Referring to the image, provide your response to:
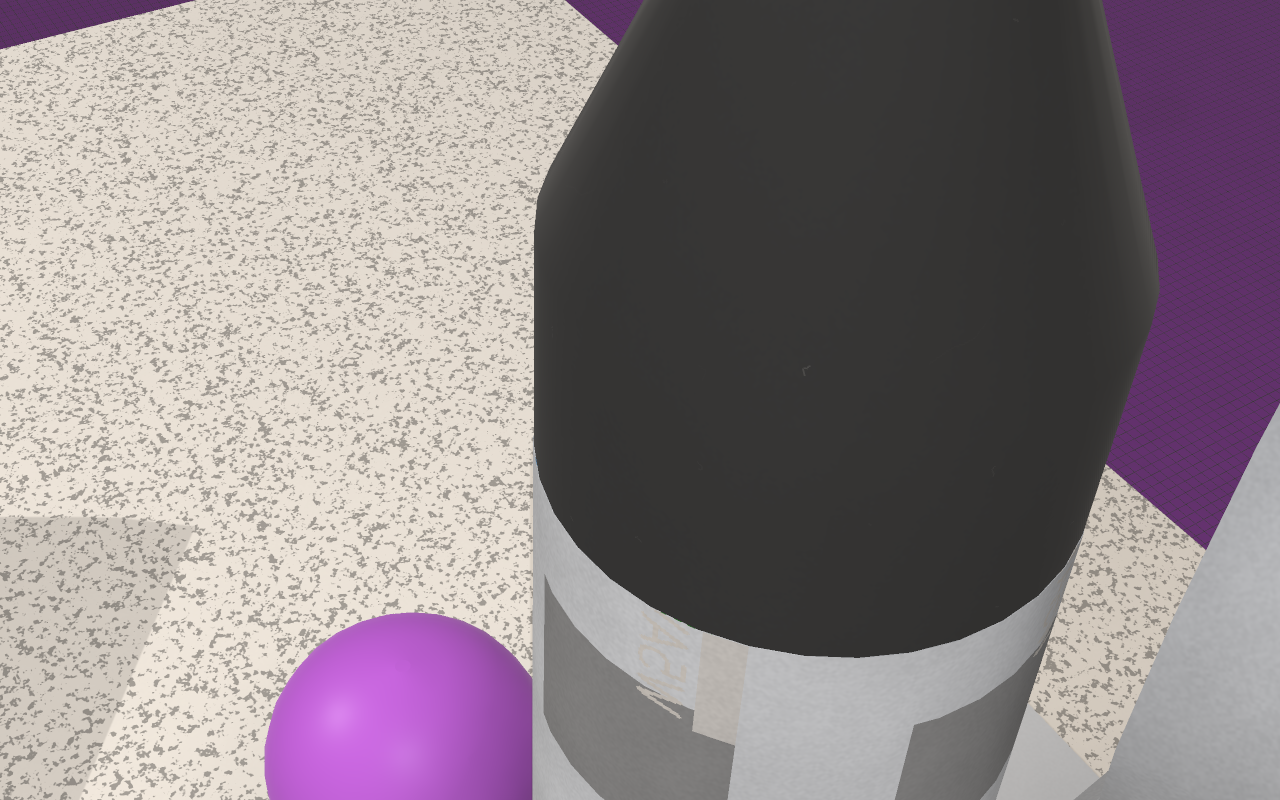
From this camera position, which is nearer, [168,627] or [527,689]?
[527,689]

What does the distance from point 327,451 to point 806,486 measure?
0.272m

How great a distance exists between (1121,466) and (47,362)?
4.518 ft

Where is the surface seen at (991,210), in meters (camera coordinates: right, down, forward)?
(0.036, -0.019, 0.170)

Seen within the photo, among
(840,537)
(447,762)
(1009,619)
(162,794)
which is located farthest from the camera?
(162,794)

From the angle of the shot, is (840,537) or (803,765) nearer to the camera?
(840,537)

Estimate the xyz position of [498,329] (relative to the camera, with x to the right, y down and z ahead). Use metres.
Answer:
(-0.040, -0.020, 0.475)

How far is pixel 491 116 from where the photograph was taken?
1.819 ft

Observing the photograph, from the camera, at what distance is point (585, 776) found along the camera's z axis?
24.2 centimetres

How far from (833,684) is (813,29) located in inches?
3.23

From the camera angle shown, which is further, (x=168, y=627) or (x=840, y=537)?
(x=168, y=627)

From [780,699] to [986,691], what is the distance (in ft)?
0.096

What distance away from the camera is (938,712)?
8.41 inches

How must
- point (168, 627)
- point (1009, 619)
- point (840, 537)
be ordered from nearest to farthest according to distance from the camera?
point (840, 537) → point (1009, 619) → point (168, 627)

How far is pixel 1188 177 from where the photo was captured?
205.2cm

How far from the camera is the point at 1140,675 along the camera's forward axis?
1.290 feet

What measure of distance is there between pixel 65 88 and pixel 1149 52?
196.2 cm

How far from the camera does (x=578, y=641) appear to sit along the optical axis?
22.4cm

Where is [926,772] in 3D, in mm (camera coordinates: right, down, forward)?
(38, 50, 223)

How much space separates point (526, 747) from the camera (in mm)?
319

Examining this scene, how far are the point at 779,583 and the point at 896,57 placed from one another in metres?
0.063

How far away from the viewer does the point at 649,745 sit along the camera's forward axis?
224 millimetres

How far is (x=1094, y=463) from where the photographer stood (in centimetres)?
20.0
